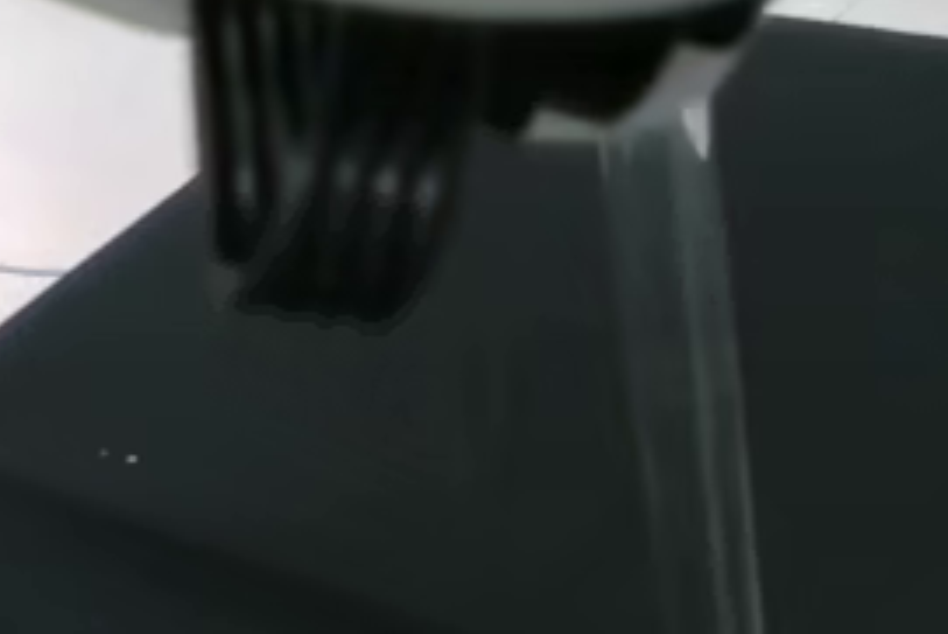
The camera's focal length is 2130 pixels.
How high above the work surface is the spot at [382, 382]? Its height is 0.0 centimetres.
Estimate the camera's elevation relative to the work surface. It's 35.9 centimetres up.
